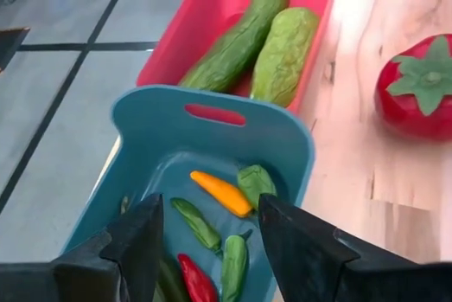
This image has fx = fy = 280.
> If a robot told to pick up whichever of the red chili at (200, 286) or the tomato at (435, 126) is on the left grabbed the wrong one, which did it grab?
The tomato
> If pixel rows were numbered from the bottom of the photo upward, which of the red chili at (200, 286) or the tomato at (435, 126) would sit on a higher-numbered row?
The tomato
> If the tomato at (435, 126) were slid left in the camera's view with the gripper held still, would the two get closer?
Yes
